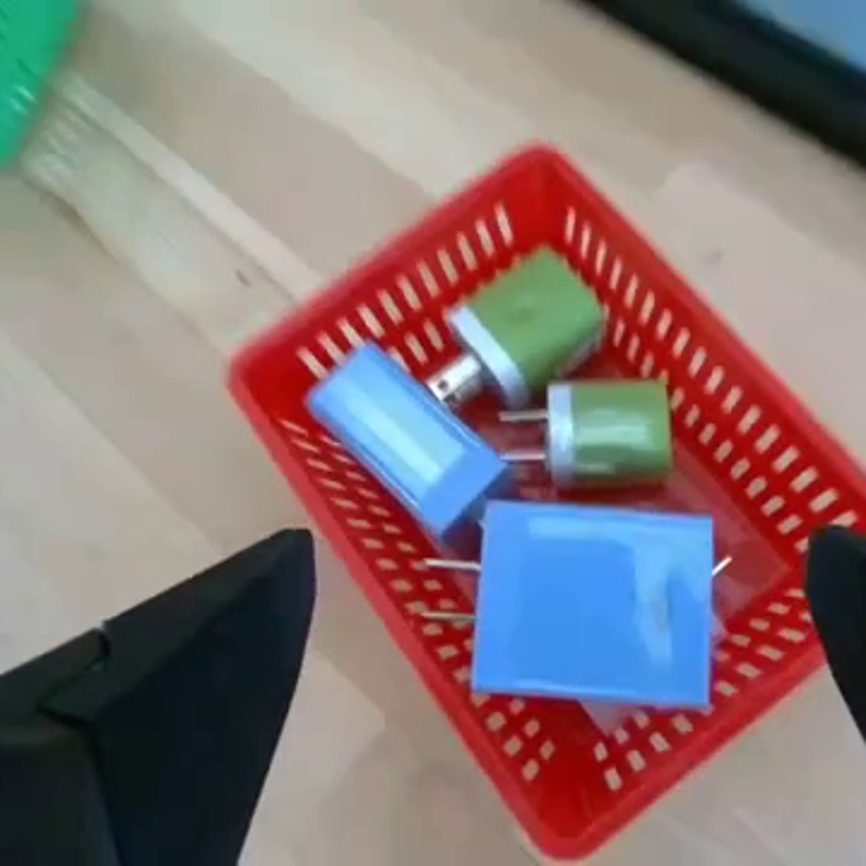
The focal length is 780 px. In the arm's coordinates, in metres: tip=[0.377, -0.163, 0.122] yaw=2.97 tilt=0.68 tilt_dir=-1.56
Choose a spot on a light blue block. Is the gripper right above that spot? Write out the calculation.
Light blue block: pixel (592, 617)
Spot straight below the gripper: (590, 610)
Error right in the image ~ 0.000 m
Error up in the image ~ -0.002 m
Image right, in the arm's axes = (cos(yaw), sin(yaw)) = (cos(2.97), sin(2.97)) = (-0.985, 0.171)
Image up, in the arm's axes = (-sin(yaw), cos(yaw)) = (-0.171, -0.985)
Move = error right * image right + error up * image up = 0.000 * (-0.985, 0.171) + (-0.002) * (-0.171, -0.985) = (0.000, 0.002) m
Goal = tip + move = (0.377, -0.163) + (0.000, 0.002) = (0.377, -0.161) m
Length of the move = sqrt(0.000**2 + 0.002**2) = 0.002 m
Lined up (within 0.02 m)? 0.002 < 0.02, so yes
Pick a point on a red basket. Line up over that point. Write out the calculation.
Red basket: pixel (770, 477)
Spot straight below the gripper: (590, 610)
Error right in the image ~ 0.050 m
Error up in the image ~ 0.038 m
Image right, in the arm's axes = (cos(yaw), sin(yaw)) = (cos(2.97), sin(2.97)) = (-0.985, 0.171)
Image up, in the arm's axes = (-sin(yaw), cos(yaw)) = (-0.171, -0.985)
Move = error right * image right + error up * image up = 0.050 * (-0.985, 0.171) + 0.038 * (-0.171, -0.985) = (-0.056, -0.029) m
Goal = tip + move = (0.377, -0.163) + (-0.056, -0.029) = (0.321, -0.192) m
Length of the move = sqrt((-0.056)**2 + (-0.029)**2) = 0.063 m
Lined up to begin with (within 0.02 m)? 0.063 >= 0.02, so no
